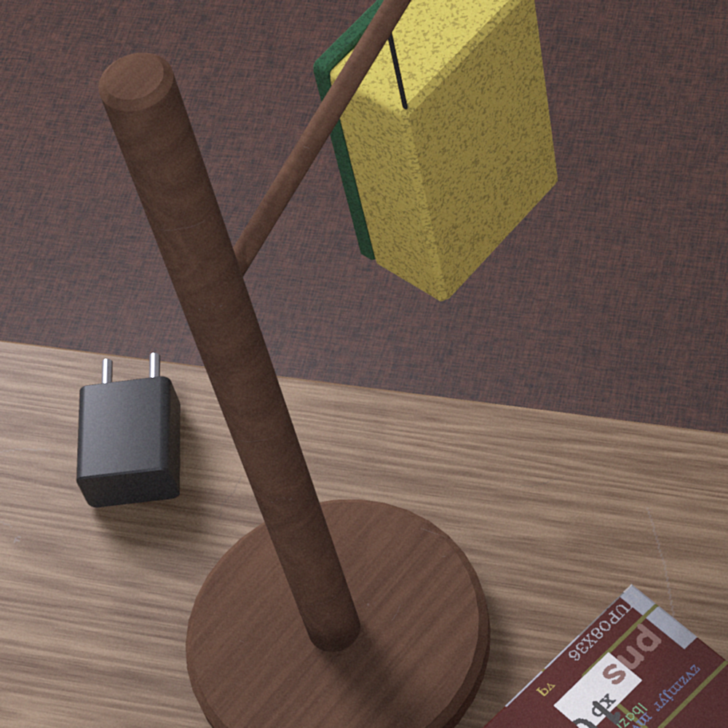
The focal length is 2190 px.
Camera distance of the plug @ x=129, y=439?
=> about 82.2 cm
Distance of the sponge @ x=447, y=139 from the lens?
=> about 66.7 cm
Compute the depth of the spot at pixel x=581, y=27 in camera coordinates.
=> about 182.6 cm
Let me know the depth of the spot at pixel x=82, y=720.
=> about 78.6 cm
Is it the case that the spot at pixel x=18, y=509 is closer to the camera than the spot at pixel x=21, y=153?
=> yes
